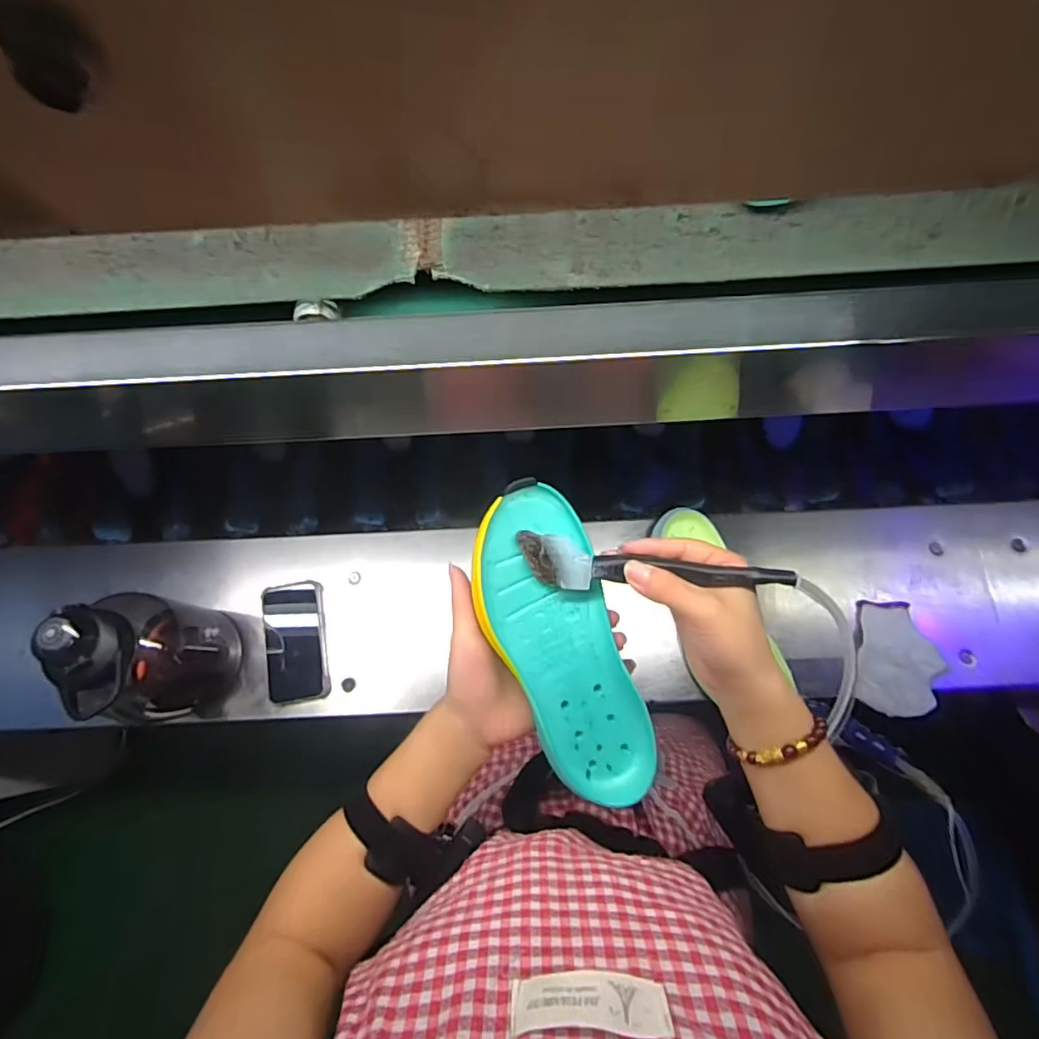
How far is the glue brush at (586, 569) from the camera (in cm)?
35.1
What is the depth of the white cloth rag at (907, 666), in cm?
69.4
